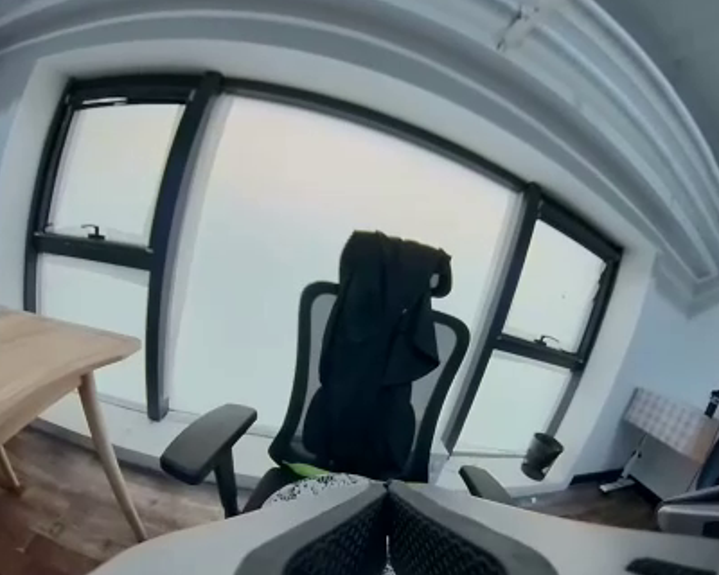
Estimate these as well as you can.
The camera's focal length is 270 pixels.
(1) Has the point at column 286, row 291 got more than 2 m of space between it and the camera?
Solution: Nope
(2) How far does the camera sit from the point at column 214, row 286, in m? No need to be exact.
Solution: 1.3
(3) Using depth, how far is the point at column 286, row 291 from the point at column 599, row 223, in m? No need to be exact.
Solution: 1.9
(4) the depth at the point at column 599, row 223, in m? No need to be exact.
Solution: 1.4
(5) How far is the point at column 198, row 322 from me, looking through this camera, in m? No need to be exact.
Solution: 1.2
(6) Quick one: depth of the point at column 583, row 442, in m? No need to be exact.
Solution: 1.3
